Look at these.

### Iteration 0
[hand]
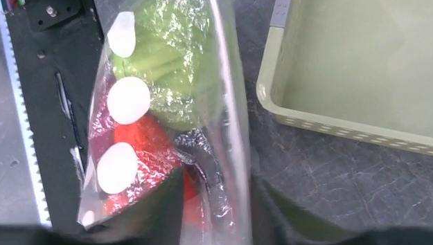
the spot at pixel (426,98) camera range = 27.2 cm
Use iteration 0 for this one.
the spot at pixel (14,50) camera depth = 37.6 cm

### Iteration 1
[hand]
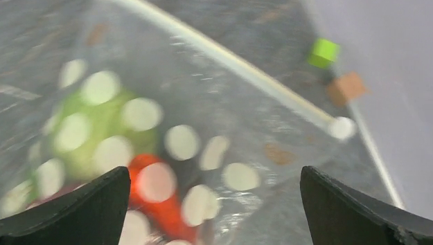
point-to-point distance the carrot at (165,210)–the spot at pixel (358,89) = 27.1 cm
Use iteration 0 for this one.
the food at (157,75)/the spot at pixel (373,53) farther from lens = the spot at pixel (373,53)
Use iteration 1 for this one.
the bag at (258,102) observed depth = 25.3 cm
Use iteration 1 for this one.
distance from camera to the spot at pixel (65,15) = 35.6 cm
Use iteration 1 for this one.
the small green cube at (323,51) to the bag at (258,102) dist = 16.6 cm
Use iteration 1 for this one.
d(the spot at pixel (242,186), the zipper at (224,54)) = 11.8 cm
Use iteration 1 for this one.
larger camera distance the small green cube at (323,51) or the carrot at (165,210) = the small green cube
